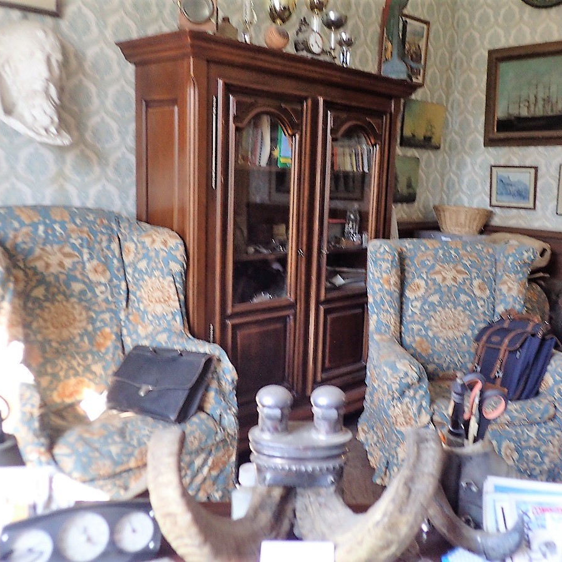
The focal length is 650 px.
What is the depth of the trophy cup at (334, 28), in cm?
318.4
